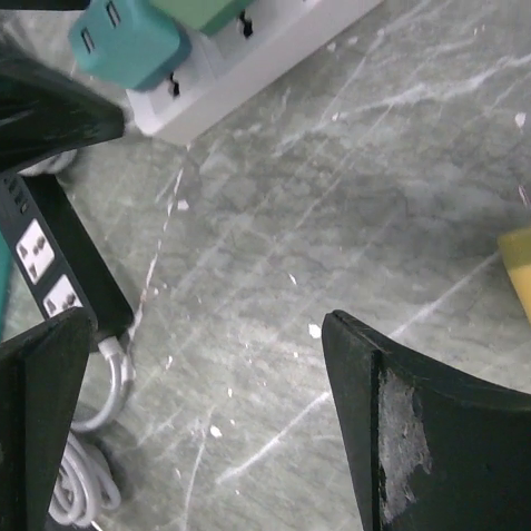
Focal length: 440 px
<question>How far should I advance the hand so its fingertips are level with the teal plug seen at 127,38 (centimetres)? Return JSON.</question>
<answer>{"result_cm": 12.0}</answer>
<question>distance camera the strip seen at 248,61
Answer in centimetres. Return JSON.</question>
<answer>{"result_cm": 21.5}</answer>
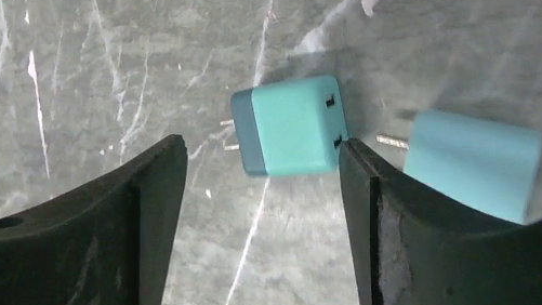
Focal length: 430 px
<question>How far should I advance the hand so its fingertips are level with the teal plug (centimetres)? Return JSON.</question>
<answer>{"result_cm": 2.3}</answer>
